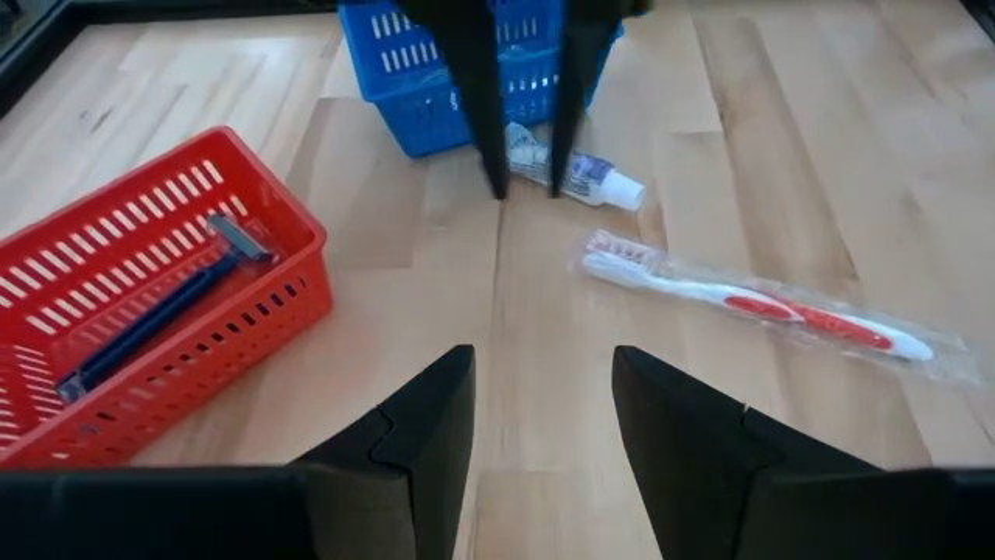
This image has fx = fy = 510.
Prompt: Is the red basket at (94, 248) sitting left or right of the fingertips?
Response: Left

Prompt: How far ahead, along the approach direction, is the dark blue razor from the gripper fingers? In millimeters, please.
Response: About 139 millimetres

Prompt: With respect to the gripper, is the dark blue razor located on the left or on the right?
Response: Left

Prompt: left or right for the wrapped red-and-white toothbrush
Response: Right

Prompt: Question for the scene: gripper goes 50 millimetres ahead in its facing direction — is the wrapped red-and-white toothbrush still beyond it? Write 1 for yes and 0 for no.
Response: 1

Prompt: How far does the hand need to go straight ahead to be even with the red basket? In millimeters, please.
Response: About 147 millimetres

